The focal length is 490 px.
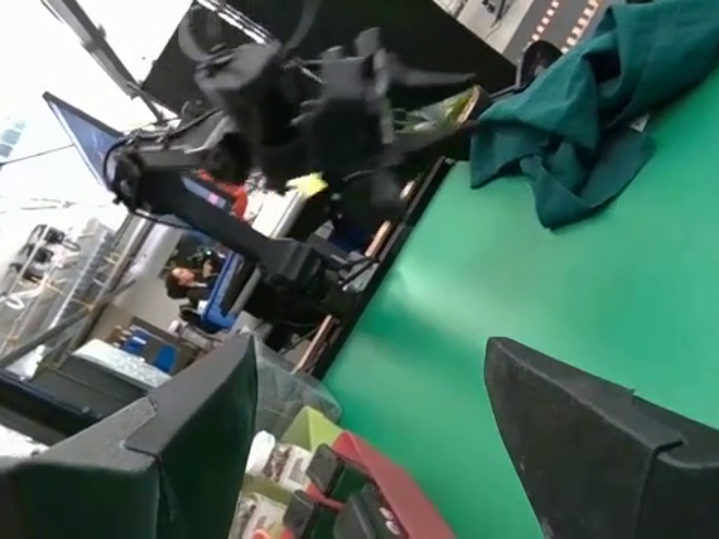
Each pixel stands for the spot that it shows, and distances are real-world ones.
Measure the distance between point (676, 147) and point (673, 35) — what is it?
84mm

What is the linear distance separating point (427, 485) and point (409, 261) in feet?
1.204

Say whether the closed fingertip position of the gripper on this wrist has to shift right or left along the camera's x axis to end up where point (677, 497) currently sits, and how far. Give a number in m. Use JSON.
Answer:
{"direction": "right", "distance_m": 0.034}

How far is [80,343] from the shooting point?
15.103 feet

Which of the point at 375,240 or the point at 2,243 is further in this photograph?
the point at 2,243

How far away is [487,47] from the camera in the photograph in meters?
2.461

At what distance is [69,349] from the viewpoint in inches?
179.69

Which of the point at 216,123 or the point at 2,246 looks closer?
the point at 216,123

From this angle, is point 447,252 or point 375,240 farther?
point 375,240

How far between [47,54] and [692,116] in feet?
13.400

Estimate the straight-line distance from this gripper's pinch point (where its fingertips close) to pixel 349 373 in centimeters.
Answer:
59.2

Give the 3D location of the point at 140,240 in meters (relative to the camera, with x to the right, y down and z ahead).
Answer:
(-2.170, -0.288, 4.654)

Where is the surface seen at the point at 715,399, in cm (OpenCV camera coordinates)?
(17.8, 6.5, 25.3)

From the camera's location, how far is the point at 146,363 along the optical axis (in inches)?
189.31

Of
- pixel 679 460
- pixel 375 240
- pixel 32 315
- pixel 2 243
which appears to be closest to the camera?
pixel 679 460

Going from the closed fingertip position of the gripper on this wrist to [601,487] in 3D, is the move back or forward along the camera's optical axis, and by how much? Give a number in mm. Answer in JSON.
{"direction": "back", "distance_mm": 38}

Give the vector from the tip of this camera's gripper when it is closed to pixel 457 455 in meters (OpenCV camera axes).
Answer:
(0.075, 0.131, 0.286)

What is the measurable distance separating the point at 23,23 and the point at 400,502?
403.1 cm

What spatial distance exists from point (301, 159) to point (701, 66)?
0.323 m

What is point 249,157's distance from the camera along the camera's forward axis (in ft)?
1.572

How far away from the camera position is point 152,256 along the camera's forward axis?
4.709 m

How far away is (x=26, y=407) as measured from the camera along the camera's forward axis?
0.679 m

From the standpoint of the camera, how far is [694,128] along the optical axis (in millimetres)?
366

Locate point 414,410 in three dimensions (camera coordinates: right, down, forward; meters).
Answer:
(0.054, 0.142, 0.491)

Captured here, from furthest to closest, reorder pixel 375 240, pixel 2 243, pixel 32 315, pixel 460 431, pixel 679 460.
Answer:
pixel 32 315, pixel 2 243, pixel 375 240, pixel 460 431, pixel 679 460

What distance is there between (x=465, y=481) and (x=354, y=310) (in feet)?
1.422

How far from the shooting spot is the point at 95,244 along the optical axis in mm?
4498
